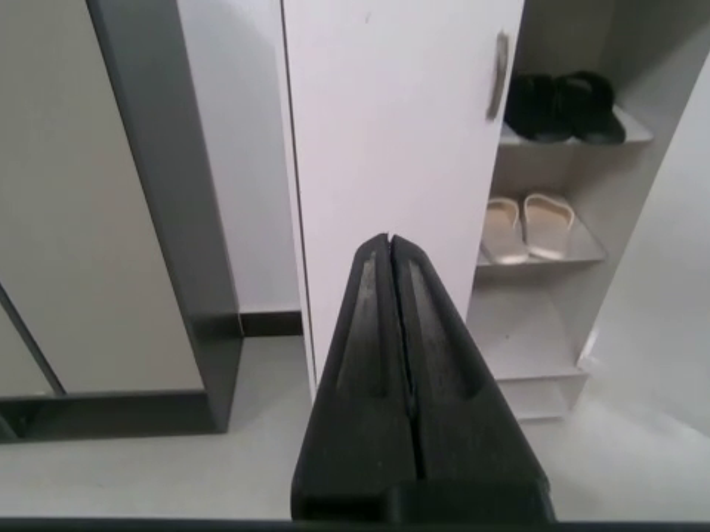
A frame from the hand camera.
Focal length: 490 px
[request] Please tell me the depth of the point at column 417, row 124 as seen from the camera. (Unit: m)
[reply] 0.575m from the camera.
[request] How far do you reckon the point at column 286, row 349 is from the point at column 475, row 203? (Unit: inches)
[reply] It comes to 24.3in.
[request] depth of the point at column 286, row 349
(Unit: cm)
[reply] About 110.8cm from the camera.
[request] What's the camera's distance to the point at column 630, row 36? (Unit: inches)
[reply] The depth is 28.0in.
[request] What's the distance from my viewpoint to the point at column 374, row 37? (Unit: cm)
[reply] 51.2cm.
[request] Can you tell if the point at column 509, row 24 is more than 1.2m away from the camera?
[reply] nope
